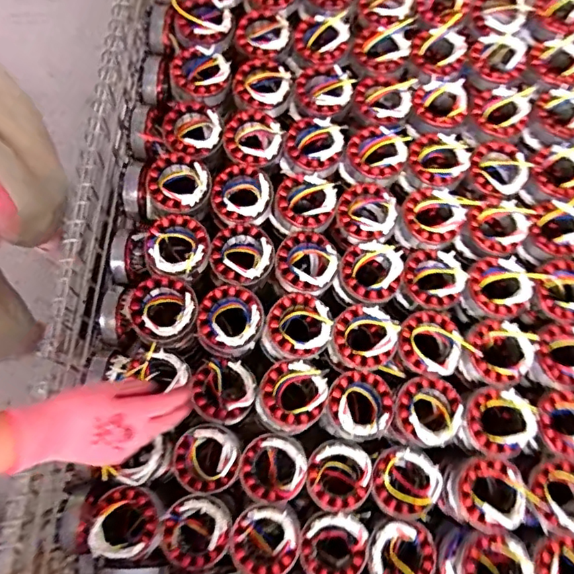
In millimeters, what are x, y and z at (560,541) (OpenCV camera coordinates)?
(335, 312, 641)

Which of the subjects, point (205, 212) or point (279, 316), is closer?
point (279, 316)

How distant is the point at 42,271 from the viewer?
1088 mm

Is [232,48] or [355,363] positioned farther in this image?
[232,48]

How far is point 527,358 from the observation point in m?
0.68

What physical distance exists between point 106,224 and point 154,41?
1.038ft

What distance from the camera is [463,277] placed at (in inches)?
27.76

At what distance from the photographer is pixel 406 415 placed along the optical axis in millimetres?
670

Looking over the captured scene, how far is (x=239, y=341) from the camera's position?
2.182 ft

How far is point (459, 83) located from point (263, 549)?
2.338 ft

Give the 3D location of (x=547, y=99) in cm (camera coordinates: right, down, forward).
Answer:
(39.0, -28.0, 78.2)

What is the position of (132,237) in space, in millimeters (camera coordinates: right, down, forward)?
(-221, -71, 745)

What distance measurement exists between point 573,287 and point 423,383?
26.0 centimetres

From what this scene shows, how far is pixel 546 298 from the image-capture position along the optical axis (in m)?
0.71

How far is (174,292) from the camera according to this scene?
2.324 ft

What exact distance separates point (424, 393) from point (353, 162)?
1.100ft

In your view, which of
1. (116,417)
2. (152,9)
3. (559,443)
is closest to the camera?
(116,417)

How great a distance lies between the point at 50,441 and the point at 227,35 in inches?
24.90

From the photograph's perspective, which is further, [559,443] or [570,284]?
[570,284]

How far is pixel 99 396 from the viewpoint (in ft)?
1.60

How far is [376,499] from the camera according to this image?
2.255 feet

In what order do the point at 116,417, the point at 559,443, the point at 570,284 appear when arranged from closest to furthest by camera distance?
the point at 116,417, the point at 559,443, the point at 570,284

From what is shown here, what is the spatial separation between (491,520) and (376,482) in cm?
14.5
